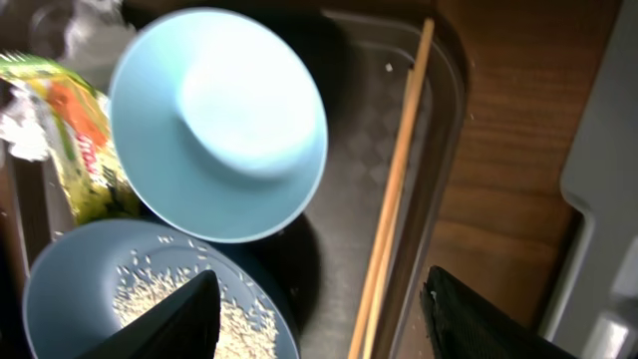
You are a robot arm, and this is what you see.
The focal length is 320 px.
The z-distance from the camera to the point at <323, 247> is 22.9 centimeters.
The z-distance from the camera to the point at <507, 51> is 18.0 centimeters.
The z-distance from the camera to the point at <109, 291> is 26.5 centimeters.
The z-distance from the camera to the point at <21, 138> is 21.0 centimeters.
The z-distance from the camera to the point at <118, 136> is 17.6 centimeters.
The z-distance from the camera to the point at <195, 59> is 18.9 centimeters.
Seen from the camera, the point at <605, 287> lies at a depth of 15.2 centimeters.
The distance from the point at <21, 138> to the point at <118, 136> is 9.0 centimeters.
